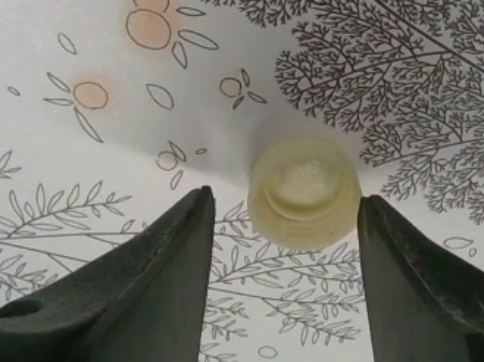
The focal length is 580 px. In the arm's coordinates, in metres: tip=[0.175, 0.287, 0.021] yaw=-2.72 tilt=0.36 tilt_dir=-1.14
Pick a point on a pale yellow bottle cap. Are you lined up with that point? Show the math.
Pale yellow bottle cap: pixel (303, 203)
Where the gripper would land: (284, 184)
Offset right in the image ~ 0.005 m
Offset up in the image ~ -0.006 m
Image right, in the arm's axes = (cos(yaw), sin(yaw)) = (cos(-2.72), sin(-2.72)) = (-0.912, -0.409)
Image up, in the arm's axes = (-sin(yaw), cos(yaw)) = (0.409, -0.912)
Move = offset right * image right + offset up * image up = 0.005 * (-0.912, -0.409) + (-0.006) * (0.409, -0.912) = (-0.007, 0.003) m
Target = tip + move = (0.175, 0.287) + (-0.007, 0.003) = (0.168, 0.290) m
Distance to move = sqrt((-0.007)**2 + 0.003**2) = 0.008 m
Lined up (within 0.02 m)? 0.008 < 0.02, so yes
